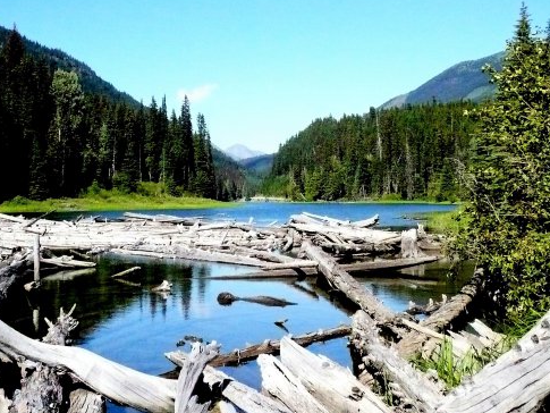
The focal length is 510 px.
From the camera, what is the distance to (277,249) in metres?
28.8

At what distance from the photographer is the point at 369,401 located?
18.2ft

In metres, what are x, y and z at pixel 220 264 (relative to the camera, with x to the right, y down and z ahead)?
(-2.69, 2.89, 25.44)

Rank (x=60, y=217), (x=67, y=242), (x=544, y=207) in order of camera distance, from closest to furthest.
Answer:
(x=544, y=207) < (x=67, y=242) < (x=60, y=217)

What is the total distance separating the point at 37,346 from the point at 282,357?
12.1 feet

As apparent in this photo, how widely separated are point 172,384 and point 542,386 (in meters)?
4.32

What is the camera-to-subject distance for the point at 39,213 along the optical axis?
65841 millimetres

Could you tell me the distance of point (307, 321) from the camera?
1462cm

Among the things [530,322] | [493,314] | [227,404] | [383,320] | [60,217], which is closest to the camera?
[227,404]

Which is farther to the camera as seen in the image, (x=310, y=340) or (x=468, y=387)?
(x=310, y=340)

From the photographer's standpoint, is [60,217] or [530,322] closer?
[530,322]

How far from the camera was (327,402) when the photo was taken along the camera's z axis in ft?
19.6

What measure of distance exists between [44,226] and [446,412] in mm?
31925

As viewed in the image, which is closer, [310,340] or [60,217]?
[310,340]

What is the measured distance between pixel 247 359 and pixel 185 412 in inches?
186

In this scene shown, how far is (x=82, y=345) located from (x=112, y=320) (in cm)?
239

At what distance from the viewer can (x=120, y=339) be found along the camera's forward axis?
1294cm

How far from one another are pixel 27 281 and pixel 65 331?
36.7 feet

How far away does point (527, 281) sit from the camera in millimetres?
9336

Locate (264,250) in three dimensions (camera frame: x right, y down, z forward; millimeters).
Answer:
(-524, 2269, 26624)

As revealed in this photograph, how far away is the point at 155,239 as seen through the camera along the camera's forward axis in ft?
96.5

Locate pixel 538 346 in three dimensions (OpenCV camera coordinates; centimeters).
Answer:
(269, 143, 517)

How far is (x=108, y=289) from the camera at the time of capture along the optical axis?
18.9m
